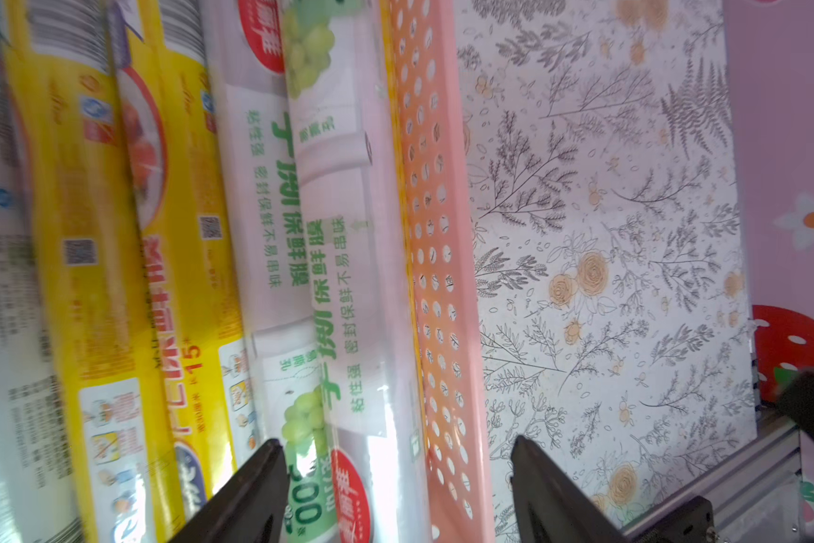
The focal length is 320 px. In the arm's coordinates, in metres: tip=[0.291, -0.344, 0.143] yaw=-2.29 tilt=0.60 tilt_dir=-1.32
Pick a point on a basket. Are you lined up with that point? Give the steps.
Basket: pixel (432, 222)
Spot straight below the gripper: (360, 385)
Offset right in the image ≈ 0.045 m
Offset up in the image ≈ 0.076 m
Image right, in the arm's axes = (cos(yaw), sin(yaw)) = (cos(-2.29), sin(-2.29)) = (-0.659, -0.752)
Image up, in the arm's axes = (-sin(yaw), cos(yaw)) = (0.752, -0.659)
Move = offset right × image right + offset up × image up = 0.045 × (-0.659, -0.752) + 0.076 × (0.752, -0.659) = (0.027, -0.084) m
New position = tip + move = (0.291, -0.344) + (0.027, -0.084) = (0.318, -0.428) m
Distance to move = √(0.027² + (-0.084)²) = 0.088 m
Lined up (within 0.02 m)? 0.088 ≥ 0.02, so no
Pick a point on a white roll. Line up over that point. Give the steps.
White roll: pixel (333, 271)
Spot straight below the gripper: (360, 385)
Offset right in the image ≈ -0.012 m
Offset up in the image ≈ 0.050 m
Image right, in the arm's axes = (cos(yaw), sin(yaw)) = (cos(-2.29), sin(-2.29)) = (-0.659, -0.752)
Image up, in the arm's axes = (-sin(yaw), cos(yaw)) = (0.752, -0.659)
Move = offset right × image right + offset up × image up = -0.012 × (-0.659, -0.752) + 0.050 × (0.752, -0.659) = (0.046, -0.024) m
New position = tip + move = (0.291, -0.344) + (0.046, -0.024) = (0.337, -0.368) m
Distance to move = √(0.046² + (-0.024)²) = 0.052 m
Already lined up (within 0.02 m)? 0.052 ≥ 0.02, so no
